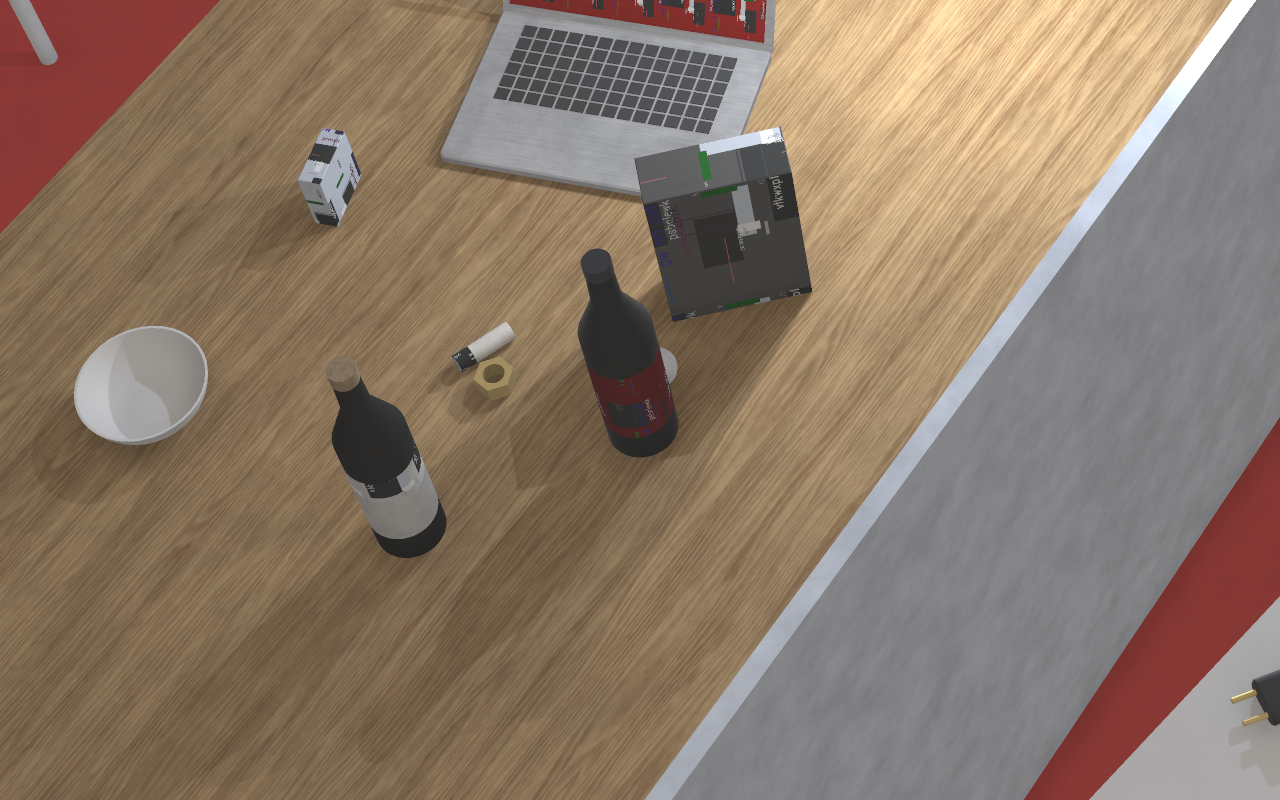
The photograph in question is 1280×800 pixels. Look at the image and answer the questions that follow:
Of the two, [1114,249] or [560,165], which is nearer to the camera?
[1114,249]

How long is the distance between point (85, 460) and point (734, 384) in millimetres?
713

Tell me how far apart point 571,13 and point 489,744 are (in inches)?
36.57

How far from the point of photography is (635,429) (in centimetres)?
276.3

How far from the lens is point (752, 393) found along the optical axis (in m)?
2.831

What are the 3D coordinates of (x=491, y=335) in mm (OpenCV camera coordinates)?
(-161, -70, 2898)

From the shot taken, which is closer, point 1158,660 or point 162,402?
point 162,402

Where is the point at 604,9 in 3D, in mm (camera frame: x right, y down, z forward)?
(-41, -454, 3115)

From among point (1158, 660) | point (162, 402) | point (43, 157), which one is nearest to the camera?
point (162, 402)

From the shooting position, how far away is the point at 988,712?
116.69 inches

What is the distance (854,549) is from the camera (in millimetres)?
2380

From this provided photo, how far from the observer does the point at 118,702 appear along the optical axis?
9.007ft

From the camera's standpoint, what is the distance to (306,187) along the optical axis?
9.798 feet

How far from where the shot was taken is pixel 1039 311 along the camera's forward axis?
8.247ft

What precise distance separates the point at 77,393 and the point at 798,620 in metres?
0.956

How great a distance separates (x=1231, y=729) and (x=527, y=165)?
4.455ft

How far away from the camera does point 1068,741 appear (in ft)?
10.802
